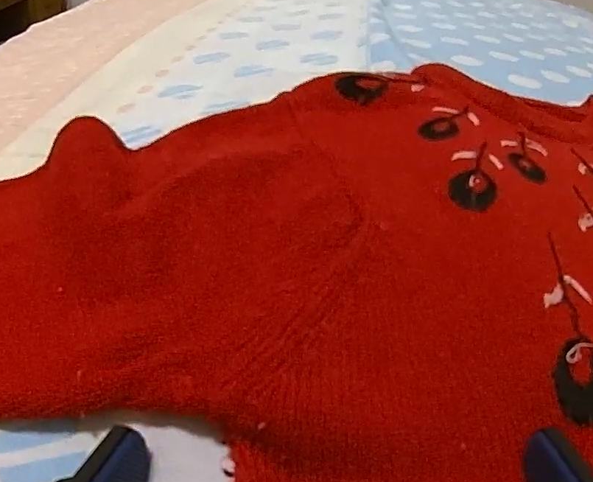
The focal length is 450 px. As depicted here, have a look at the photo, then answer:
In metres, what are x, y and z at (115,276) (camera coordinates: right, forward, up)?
(-0.060, 0.140, -0.010)

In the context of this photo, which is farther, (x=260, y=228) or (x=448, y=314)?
(x=260, y=228)

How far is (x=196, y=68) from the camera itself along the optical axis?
0.322 m

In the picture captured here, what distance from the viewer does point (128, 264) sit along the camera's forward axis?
144mm

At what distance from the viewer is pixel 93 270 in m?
0.143

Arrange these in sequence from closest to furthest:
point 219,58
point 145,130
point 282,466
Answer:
point 282,466
point 145,130
point 219,58

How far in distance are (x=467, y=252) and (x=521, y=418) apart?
6.3cm

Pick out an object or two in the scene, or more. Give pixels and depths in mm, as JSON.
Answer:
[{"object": "blue-and-white spotted bedsheet", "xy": [273, 23], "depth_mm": 436}]

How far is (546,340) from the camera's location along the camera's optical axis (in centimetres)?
11.6

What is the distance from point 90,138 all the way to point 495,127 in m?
0.211

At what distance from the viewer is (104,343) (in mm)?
118

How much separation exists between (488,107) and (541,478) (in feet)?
0.733

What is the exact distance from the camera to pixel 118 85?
0.302 metres

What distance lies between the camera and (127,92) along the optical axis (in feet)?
0.949

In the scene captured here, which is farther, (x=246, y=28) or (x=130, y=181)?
(x=246, y=28)

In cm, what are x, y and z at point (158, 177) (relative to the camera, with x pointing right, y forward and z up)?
(-5.9, 18.7, 2.8)

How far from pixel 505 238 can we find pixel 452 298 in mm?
42

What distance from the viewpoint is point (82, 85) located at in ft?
1.023
